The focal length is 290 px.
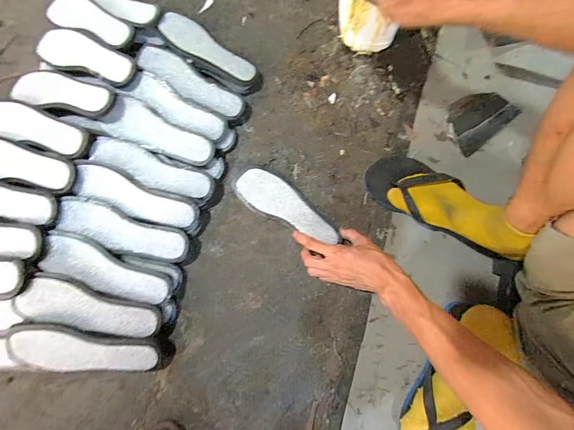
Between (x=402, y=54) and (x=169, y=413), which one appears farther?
(x=402, y=54)

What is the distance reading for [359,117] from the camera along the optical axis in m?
0.614

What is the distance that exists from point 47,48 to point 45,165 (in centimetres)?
26.5

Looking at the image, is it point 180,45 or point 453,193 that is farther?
point 180,45

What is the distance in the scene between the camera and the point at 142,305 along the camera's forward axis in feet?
1.634

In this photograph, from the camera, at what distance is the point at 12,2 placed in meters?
0.659

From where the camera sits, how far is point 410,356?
0.516 metres

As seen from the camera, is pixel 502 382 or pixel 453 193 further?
pixel 453 193

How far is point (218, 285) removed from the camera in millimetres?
550

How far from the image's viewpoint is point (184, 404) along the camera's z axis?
0.514 metres

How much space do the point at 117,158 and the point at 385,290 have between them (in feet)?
1.714

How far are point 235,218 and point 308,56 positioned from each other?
40.5cm

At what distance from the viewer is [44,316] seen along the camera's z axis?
0.467 metres

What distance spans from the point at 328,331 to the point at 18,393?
21.81 inches

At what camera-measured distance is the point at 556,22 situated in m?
0.349

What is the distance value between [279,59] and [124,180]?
418 millimetres

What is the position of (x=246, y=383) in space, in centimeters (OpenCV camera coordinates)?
(-7.3, 29.8, 51.9)

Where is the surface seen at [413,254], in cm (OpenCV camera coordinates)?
(24.0, 7.4, 54.5)

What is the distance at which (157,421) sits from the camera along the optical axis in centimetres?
50.8

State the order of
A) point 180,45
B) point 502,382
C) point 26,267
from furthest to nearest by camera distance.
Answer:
point 180,45, point 26,267, point 502,382

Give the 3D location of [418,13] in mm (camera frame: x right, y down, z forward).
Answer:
(184, -281, 391)

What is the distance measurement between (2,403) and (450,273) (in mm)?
824

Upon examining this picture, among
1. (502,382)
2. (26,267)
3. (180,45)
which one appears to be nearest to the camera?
(502,382)
